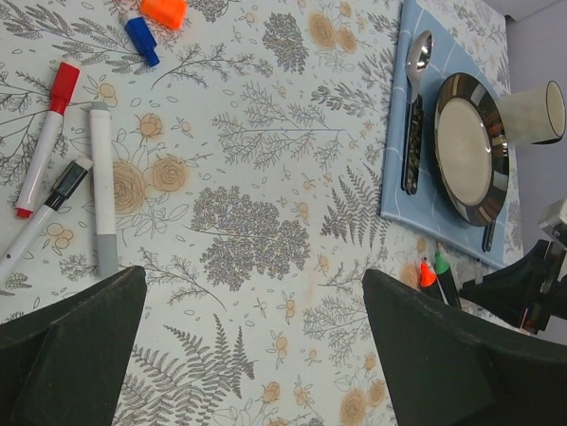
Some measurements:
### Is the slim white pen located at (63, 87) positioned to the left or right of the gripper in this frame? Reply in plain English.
To center on the slim white pen located at (63, 87), the arm must translate left.

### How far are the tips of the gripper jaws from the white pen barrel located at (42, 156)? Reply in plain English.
Straight-line range from the fingertips to the white pen barrel located at (42, 156): 17.4 cm.

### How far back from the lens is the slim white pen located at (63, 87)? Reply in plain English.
The image puts the slim white pen located at (63, 87) at a depth of 24.1 cm.

